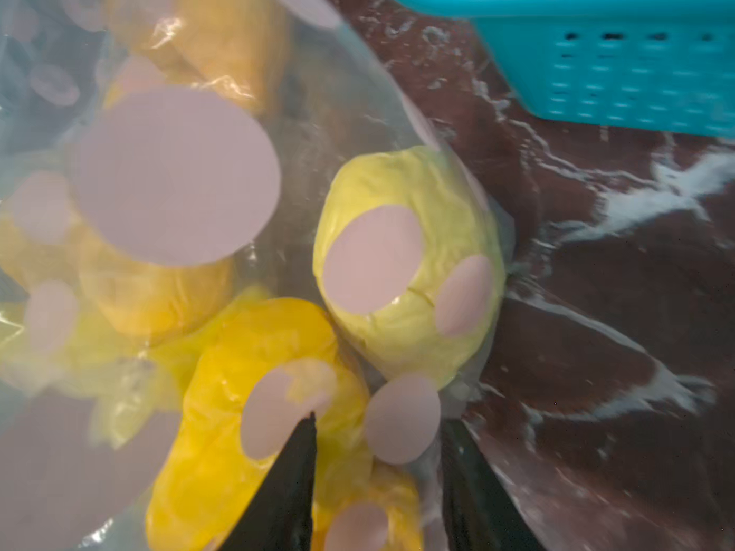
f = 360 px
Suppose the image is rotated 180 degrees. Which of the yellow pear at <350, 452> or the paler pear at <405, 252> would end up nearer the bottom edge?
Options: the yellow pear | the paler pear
the paler pear
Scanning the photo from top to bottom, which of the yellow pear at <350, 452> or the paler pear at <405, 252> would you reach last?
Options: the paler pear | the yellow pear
the yellow pear
